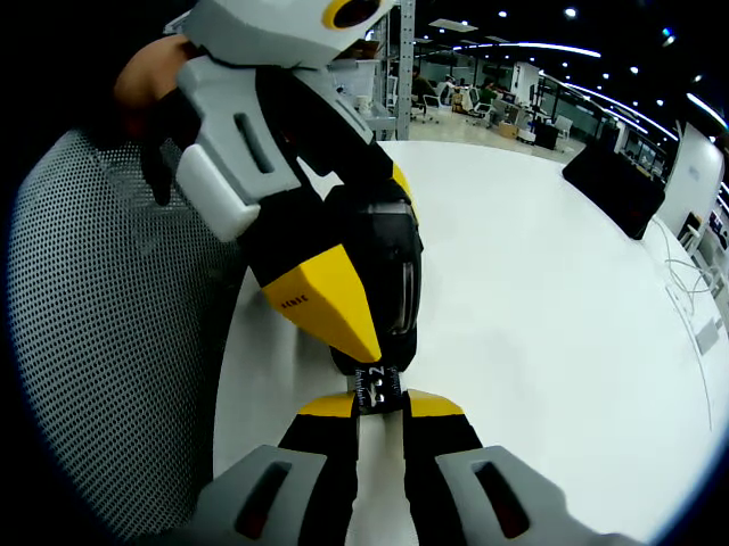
Prompt: How far is the blade at pixel (377, 386) from where the picture was taken? Tell me briefly.
Response: The blade at pixel (377, 386) sits 0.116 m from the camera.

Prompt: How far is the surface at (256, 446) from where the picture was taken? Tell me briefly.
Response: The surface at (256, 446) sits 0.101 m from the camera.

Prompt: How far is the surface at (203, 364) from where the picture was taken? Tell me briefly.
Response: The surface at (203, 364) sits 0.135 m from the camera.

